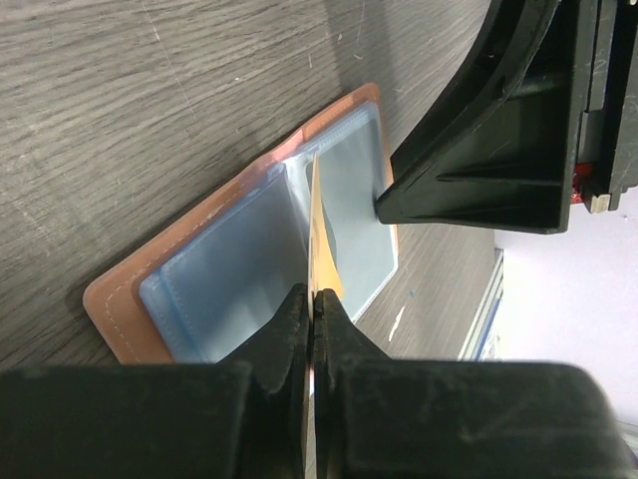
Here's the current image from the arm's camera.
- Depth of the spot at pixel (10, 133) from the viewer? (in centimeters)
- 8.7 cm
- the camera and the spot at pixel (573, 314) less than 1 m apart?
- yes
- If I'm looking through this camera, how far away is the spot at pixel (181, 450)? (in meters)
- 0.030 m
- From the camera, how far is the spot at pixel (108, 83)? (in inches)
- 4.1 in
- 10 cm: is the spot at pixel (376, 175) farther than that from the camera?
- yes
